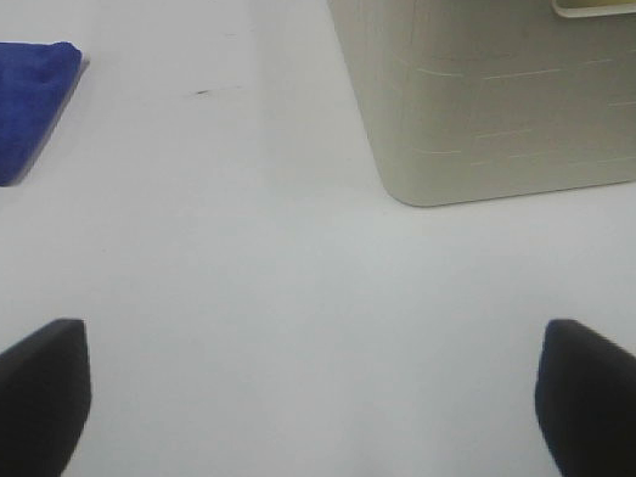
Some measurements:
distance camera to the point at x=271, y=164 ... 48.0 cm
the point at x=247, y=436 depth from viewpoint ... 35.3 cm
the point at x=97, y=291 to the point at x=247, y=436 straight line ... 14.4 cm
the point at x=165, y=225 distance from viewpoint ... 44.4 cm
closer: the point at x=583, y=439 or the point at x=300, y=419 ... the point at x=583, y=439
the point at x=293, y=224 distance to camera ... 44.5 cm
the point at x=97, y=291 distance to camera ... 41.0 cm
